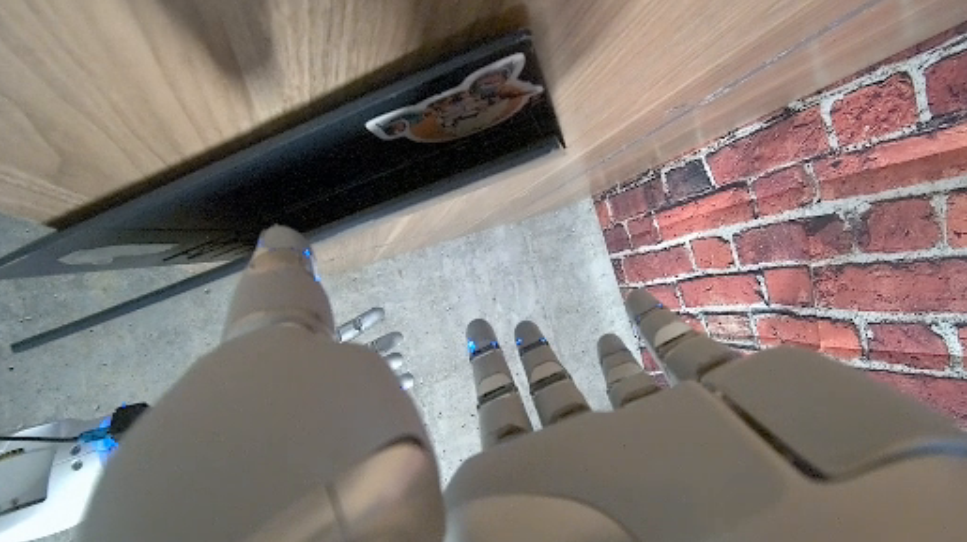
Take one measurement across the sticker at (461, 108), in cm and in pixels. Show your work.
Actual size: about 6.8 cm
Opposite edges: (396, 140), (523, 80)
Size in pixels = sqrt((523 - 396)^2 + (140 - 80)^2) = 140 px
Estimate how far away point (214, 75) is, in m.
0.13
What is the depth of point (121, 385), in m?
0.73
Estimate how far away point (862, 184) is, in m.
0.54
